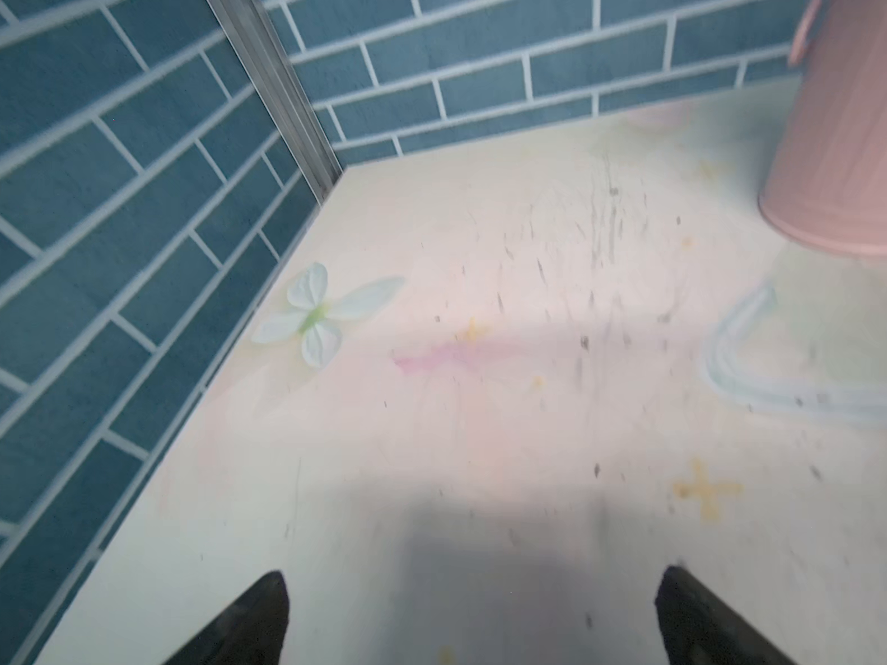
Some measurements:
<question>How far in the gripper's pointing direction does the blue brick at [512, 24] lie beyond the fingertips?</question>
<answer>14 inches</answer>
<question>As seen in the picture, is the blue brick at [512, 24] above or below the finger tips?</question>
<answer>above</answer>
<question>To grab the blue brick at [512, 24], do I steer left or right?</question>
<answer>right</answer>
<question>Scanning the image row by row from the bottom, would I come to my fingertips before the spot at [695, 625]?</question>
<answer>no</answer>
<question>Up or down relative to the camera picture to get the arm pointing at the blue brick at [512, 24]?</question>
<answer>up</answer>
